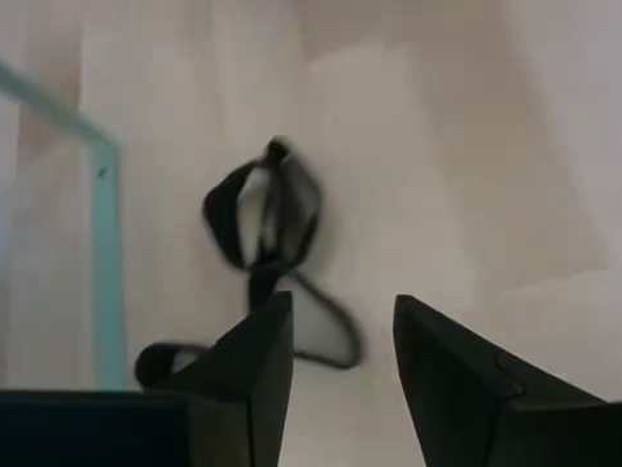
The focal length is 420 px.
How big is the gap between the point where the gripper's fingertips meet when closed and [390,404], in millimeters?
71

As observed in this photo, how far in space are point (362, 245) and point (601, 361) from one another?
9.3cm

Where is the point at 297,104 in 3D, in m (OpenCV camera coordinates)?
(-0.007, -0.063, 0.207)

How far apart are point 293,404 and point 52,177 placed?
0.188 m

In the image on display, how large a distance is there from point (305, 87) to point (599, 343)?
16.3 centimetres

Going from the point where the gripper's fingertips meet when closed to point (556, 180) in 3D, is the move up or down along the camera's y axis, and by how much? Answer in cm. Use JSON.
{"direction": "up", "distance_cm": 4.1}

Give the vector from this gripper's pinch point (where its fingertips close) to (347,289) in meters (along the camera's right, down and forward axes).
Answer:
(0.008, 0.003, 0.067)

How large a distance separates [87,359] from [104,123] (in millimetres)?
129

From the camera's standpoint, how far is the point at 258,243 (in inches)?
7.30

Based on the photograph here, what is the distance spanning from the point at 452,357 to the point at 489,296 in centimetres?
9.5

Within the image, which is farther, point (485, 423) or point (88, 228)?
point (88, 228)

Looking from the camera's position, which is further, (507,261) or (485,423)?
(507,261)

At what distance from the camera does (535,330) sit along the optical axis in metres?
0.150

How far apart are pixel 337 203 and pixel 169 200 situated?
0.286 feet

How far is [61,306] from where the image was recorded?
0.214 m

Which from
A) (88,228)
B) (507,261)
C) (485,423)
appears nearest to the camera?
(485,423)

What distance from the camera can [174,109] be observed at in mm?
226

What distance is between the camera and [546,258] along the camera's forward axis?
157 millimetres

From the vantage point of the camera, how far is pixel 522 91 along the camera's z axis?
18.1cm

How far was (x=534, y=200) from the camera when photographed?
16.6cm

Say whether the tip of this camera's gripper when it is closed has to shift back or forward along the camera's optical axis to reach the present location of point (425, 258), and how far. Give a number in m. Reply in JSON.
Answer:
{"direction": "forward", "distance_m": 0.060}

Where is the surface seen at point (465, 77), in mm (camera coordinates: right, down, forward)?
(69, -70, 189)

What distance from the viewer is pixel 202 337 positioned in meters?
0.187

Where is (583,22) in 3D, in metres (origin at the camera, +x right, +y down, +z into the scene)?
(0.118, -0.091, 0.184)

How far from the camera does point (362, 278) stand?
0.577 ft

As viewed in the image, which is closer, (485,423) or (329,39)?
(485,423)

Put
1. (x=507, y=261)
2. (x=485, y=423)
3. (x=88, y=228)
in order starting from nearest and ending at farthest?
(x=485, y=423)
(x=507, y=261)
(x=88, y=228)
